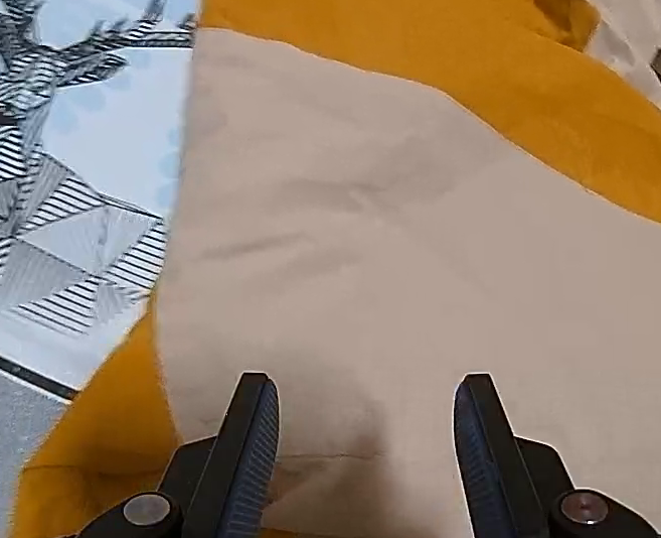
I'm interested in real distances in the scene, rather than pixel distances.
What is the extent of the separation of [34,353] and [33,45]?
5.83 inches

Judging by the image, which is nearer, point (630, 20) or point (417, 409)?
point (417, 409)

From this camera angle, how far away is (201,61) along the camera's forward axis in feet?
0.822

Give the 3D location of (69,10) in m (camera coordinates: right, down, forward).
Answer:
(-0.133, -0.127, 0.272)

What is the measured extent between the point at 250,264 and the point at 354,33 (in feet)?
0.386

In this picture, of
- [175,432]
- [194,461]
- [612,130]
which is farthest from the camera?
[612,130]

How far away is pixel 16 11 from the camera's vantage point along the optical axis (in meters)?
0.266

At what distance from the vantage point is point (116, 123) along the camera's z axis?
0.847 ft

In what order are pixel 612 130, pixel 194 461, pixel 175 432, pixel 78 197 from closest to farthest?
pixel 194 461 → pixel 175 432 → pixel 78 197 → pixel 612 130

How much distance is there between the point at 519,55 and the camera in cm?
27.1

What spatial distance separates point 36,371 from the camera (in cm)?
21.8

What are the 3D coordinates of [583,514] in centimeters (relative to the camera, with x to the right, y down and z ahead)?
(3.5, 3.5, 7.7)

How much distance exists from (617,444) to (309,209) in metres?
0.169

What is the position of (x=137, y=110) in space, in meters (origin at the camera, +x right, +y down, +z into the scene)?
(-0.087, -0.070, 0.262)

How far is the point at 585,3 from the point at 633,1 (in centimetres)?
3.4

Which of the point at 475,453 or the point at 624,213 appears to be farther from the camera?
the point at 624,213

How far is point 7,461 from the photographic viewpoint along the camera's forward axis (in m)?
0.204

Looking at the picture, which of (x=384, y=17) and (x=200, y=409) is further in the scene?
(x=384, y=17)

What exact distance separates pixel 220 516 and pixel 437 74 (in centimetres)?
22.3

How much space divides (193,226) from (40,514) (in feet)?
0.385

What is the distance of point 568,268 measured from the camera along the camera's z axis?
26.5cm

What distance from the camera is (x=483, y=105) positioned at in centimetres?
26.4

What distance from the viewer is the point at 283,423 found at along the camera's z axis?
0.210 meters
